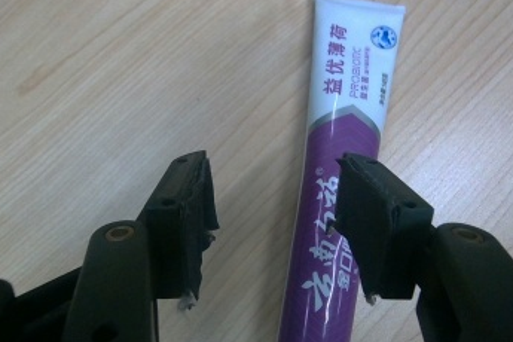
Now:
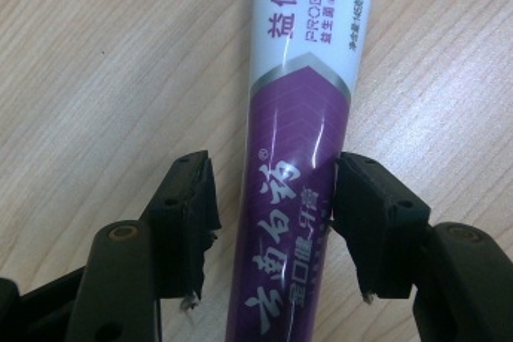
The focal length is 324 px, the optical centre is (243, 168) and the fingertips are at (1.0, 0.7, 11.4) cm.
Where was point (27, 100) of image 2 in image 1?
[137, 129]
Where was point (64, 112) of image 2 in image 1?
[164, 138]
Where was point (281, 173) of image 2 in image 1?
[332, 185]
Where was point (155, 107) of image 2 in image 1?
[232, 140]
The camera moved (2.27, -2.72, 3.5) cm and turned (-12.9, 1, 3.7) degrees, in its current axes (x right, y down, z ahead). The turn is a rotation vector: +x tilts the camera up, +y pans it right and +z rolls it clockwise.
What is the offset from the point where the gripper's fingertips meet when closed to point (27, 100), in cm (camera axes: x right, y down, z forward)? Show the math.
Same point in image 1: (137, 129)
Lens distortion: small
Corrected for the turn = (137, 129) rotated by (12.9, -1, -3.7) degrees = (120, 59)
Parallax in x = 120 − 27 = 93 px
Pixels from centre = 120 − 243 = -123 px
Depth = (focal length × move right − pixels from centre × move ahead) ÷ parallax = (324 × 2.27 − (-123) × 3.5) ÷ 93 = (735.48 − (-430.5)) ÷ 93 = 1165.98 ÷ 93 = 12.5 cm
Right of the camera = (x − centre x) × depth ÷ focal length = (27 − 243) × 12.5 ÷ 324 = -8.3 cm
Down from the camera = (y − centre y) × depth ÷ focal length = (100 − 168) × 12.5 ÷ 324 = -2.6 cm
Offset = (right, down, depth) − fingertips = (-8.3, -2.6, 12.5) − (1.0, 0.7, 11.4) = (-9.3, -3.3, 1.1) cm
Between the fingers? no
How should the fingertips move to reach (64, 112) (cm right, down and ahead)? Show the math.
Same point in image 1: (164, 138)
Lens distortion: small
Corrected for the turn = (164, 138) rotated by (12.9, -1, -3.7) degrees = (150, 67)
Parallax in x = 150 − 64 = 86 px
Pixels from centre = 150 − 243 = -93 px
Depth = (focal length × move right − pixels from centre × move ahead) ÷ parallax = (324 × 2.27 − (-93) × 3.5) ÷ 86 = (735.48 − (-325.5)) ÷ 86 = 1060.98 ÷ 86 = 12.3 cm
Right of the camera = (x − centre x) × depth ÷ focal length = (64 − 243) × 12.3 ÷ 324 = -6.8 cm
Down from the camera = (y − centre y) × depth ÷ focal length = (112 − 168) × 12.3 ÷ 324 = -2.1 cm
Offset = (right, down, depth) − fingertips = (-6.8, -2.1, 12.3) − (1.0, 0.7, 11.4) = (-7.8, -2.8, 0.9) cm
Between the fingers? no
